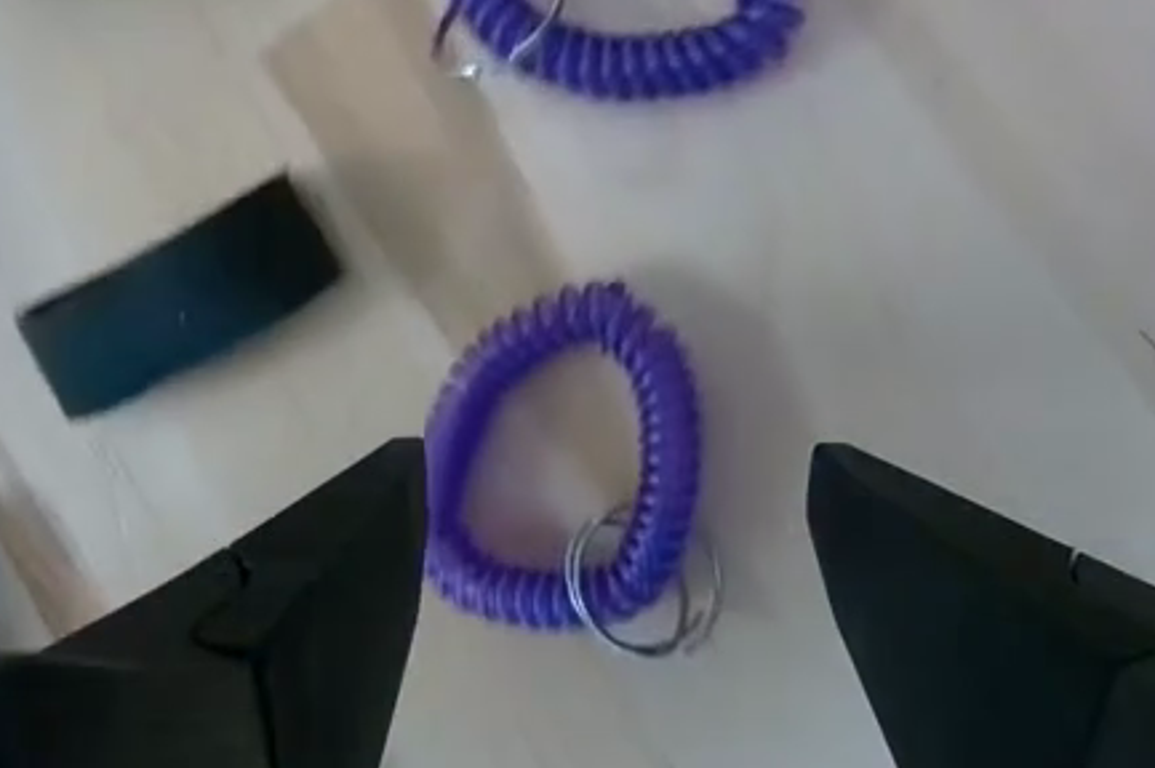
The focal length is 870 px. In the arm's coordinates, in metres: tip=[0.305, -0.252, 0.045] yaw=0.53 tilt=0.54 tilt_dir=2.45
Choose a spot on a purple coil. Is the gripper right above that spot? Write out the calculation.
Purple coil: at (580, 318)
Going straight down, the gripper lands at: (632, 492)
Gap right in the image ~ -0.008 m
Gap up in the image ~ 0.027 m
Image right, in the arm's axes = (cos(yaw), sin(yaw)) = (cos(0.53), sin(0.53)) = (0.863, 0.506)
Image up, in the arm's axes = (-sin(yaw), cos(yaw)) = (-0.506, 0.863)
Move = gap right * image right + gap up * image up = -0.008 * (0.863, 0.506) + 0.027 * (-0.506, 0.863) = (-0.021, 0.019) m
Target = tip + move = (0.305, -0.252) + (-0.021, 0.019) = (0.284, -0.233) m
Length of the move = sqrt((-0.021)**2 + 0.019**2) = 0.028 m
Lined up (within 0.02 m)? 0.028 >= 0.02, so no
